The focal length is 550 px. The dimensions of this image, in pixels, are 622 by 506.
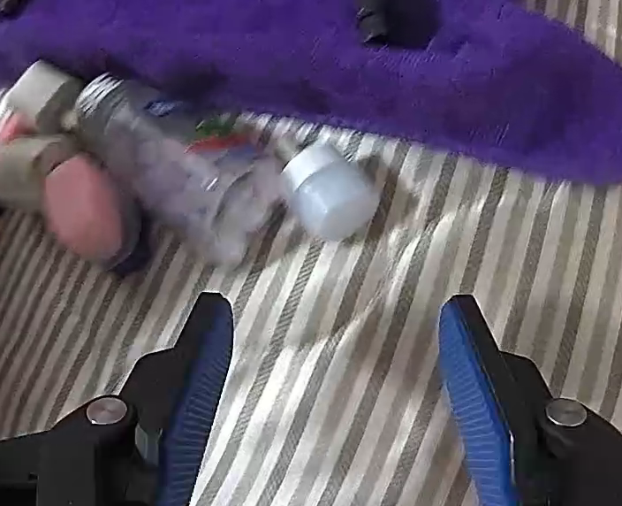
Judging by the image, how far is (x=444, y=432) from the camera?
0.458ft

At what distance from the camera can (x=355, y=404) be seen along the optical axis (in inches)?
5.87

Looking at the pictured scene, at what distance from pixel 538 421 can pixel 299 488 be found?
0.284 feet

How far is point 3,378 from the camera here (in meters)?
0.18

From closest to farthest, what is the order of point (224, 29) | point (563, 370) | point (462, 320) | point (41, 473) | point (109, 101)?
point (41, 473) → point (462, 320) → point (563, 370) → point (109, 101) → point (224, 29)

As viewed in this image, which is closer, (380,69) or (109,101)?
(380,69)

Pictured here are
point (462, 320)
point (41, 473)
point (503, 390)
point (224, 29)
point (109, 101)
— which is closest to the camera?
point (41, 473)

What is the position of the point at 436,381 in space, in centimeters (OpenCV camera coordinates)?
(3.4, 3.6, 14.5)

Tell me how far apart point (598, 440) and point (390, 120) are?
0.11 m

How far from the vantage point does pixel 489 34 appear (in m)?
0.13

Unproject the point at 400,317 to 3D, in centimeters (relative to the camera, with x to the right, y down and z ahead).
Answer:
(2.5, 1.9, 15.4)

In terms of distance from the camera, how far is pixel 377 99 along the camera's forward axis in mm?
147

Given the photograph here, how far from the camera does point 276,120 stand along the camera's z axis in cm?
18.5

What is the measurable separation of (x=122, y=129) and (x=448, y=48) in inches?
4.11

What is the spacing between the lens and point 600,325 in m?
0.14

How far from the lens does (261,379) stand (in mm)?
159

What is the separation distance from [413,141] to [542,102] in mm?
43

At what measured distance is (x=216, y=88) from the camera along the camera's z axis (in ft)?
0.57

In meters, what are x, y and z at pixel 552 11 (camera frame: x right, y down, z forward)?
(0.089, -0.086, 0.170)

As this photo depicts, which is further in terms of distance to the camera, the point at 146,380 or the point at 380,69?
the point at 380,69

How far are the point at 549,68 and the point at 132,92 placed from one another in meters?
0.13

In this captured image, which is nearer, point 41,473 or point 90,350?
point 41,473
